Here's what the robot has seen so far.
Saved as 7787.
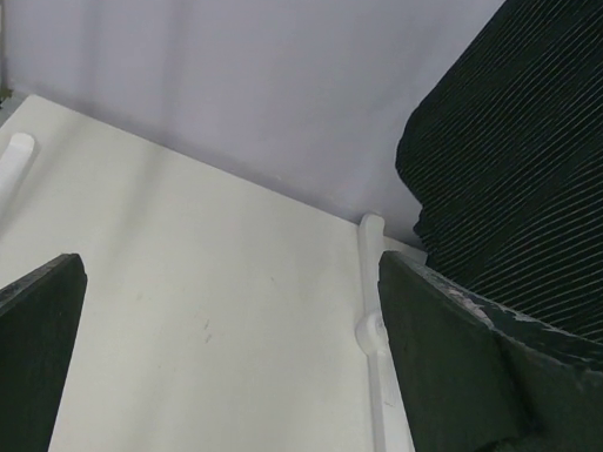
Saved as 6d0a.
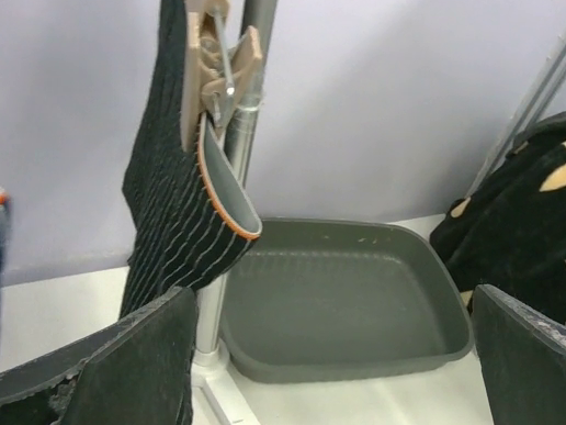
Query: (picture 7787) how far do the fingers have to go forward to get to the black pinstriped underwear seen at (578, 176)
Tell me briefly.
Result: Looks like 5.7 inches.
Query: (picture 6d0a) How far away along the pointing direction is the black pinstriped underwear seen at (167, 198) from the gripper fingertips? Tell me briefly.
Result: 3.0 inches from the fingertips.
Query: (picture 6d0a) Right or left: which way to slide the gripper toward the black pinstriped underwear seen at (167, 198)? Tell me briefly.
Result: Going by the photo, left.
